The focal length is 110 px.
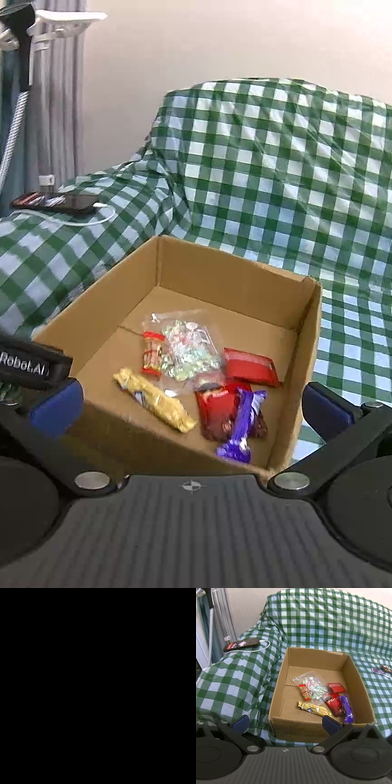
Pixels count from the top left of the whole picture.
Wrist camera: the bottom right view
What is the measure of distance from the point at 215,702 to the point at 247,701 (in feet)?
0.303

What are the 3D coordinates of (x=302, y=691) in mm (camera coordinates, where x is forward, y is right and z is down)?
(393, 31, 21)

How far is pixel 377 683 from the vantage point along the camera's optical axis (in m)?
0.491

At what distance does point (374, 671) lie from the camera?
0.554 meters

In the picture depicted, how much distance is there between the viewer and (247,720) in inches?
4.91

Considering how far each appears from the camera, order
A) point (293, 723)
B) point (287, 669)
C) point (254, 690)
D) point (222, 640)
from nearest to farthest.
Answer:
point (293, 723), point (254, 690), point (287, 669), point (222, 640)

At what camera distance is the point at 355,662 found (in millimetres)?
616

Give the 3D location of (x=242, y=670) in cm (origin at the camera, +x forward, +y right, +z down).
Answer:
(32.2, -16.0, -5.1)

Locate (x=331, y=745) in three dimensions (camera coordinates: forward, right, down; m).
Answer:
(0.062, 0.024, 0.038)

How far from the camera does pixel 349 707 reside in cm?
32.3

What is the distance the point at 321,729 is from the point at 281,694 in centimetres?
18.2

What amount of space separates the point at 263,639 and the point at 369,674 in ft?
1.960

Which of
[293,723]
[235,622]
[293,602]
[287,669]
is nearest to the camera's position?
[293,723]

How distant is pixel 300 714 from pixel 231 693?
21.6 centimetres

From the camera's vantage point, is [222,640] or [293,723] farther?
[222,640]

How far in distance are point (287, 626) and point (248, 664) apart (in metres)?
0.442

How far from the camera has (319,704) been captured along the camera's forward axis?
1.237ft

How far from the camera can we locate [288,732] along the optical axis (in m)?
0.270

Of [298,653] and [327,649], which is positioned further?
[327,649]

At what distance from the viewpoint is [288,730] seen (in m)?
0.263

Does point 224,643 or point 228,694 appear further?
point 224,643

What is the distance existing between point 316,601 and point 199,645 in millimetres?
991

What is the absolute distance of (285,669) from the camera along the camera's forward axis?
43.4 cm
